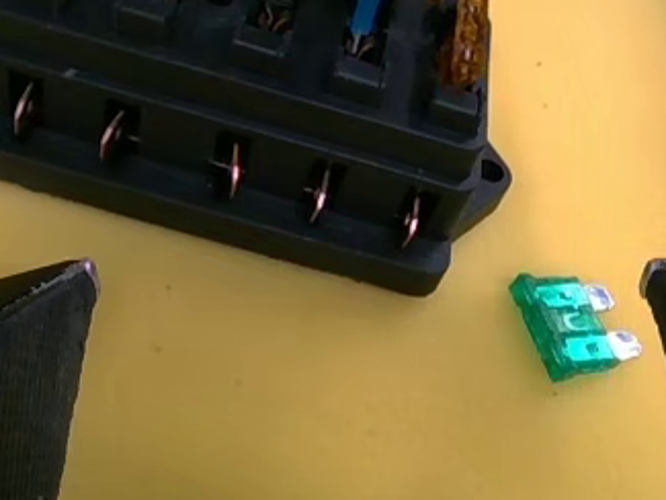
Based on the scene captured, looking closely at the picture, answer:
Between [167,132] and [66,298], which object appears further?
[167,132]

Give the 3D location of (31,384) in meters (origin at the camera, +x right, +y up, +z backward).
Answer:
(-0.030, -0.013, -0.080)

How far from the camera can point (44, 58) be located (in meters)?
0.12

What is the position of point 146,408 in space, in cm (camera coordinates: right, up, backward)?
(-2.5, -2.1, -10.8)

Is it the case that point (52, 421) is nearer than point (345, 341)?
Yes

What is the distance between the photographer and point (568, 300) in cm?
13.2

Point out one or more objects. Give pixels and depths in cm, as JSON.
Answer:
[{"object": "amber-yellow fuse", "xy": [468, 37], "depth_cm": 12.3}, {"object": "green fuse", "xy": [576, 326], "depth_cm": 12.8}]

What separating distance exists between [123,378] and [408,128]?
0.177ft

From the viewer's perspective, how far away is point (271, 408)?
113mm

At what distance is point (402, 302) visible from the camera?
0.427 ft

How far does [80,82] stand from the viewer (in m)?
0.12

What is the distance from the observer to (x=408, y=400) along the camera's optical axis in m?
0.12

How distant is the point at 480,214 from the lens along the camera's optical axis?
140 millimetres

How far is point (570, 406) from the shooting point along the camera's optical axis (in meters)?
0.12

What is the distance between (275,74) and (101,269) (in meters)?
0.04

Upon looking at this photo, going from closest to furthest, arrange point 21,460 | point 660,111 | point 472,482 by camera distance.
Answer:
1. point 21,460
2. point 472,482
3. point 660,111
